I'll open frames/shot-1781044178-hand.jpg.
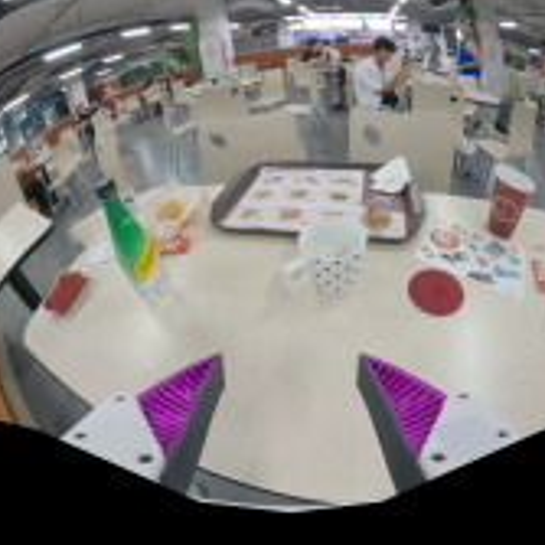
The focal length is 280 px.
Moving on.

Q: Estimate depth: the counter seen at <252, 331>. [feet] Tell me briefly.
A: About 1.2 feet from the camera.
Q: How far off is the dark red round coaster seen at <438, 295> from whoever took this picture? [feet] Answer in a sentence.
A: Its depth is about 1.2 feet.
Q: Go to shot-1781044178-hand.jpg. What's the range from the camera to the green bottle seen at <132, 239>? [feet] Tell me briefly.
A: Estimated at 1.1 feet.
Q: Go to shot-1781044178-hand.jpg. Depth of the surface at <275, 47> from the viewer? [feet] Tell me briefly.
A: Roughly 17.8 feet from the viewpoint.
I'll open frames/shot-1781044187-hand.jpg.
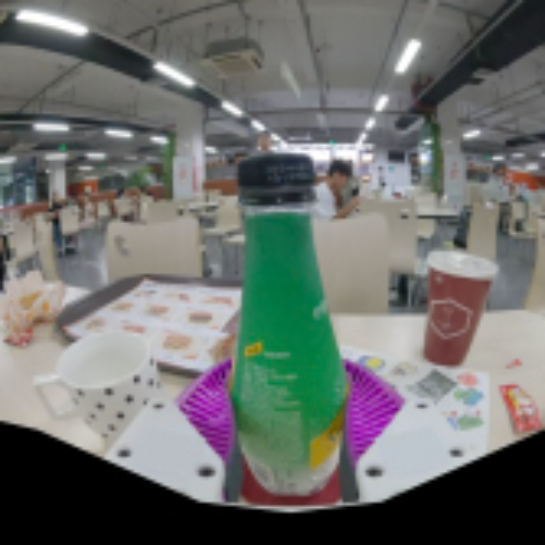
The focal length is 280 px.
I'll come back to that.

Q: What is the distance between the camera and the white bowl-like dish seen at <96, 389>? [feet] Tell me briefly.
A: Looks like 0.5 feet.
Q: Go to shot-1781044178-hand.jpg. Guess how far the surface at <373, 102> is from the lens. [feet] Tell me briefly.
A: Estimated at 6.6 feet.
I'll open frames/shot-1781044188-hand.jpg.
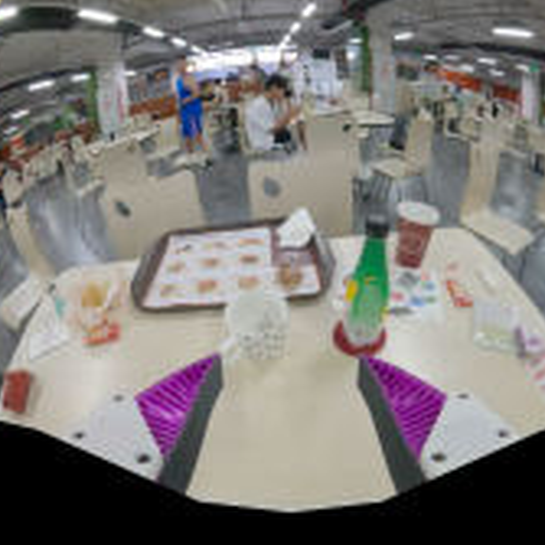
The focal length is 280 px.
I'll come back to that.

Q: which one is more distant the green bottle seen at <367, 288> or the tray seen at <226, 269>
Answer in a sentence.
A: My answer is the tray.
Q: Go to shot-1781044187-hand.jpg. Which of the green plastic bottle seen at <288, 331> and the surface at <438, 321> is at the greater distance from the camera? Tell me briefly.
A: the surface at <438, 321>
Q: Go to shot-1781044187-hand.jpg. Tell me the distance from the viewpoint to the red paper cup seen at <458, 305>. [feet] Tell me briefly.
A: Around 0.8 feet.
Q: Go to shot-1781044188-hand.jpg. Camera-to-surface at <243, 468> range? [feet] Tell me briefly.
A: Depth: 1.0 feet.
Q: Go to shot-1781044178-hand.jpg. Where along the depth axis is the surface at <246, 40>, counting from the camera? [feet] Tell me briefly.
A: Close to 18.0 feet.
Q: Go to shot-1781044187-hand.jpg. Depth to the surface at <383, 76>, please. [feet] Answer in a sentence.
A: That's 15.1 feet.
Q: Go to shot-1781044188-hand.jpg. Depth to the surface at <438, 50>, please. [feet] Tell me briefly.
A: Close to 15.6 feet.
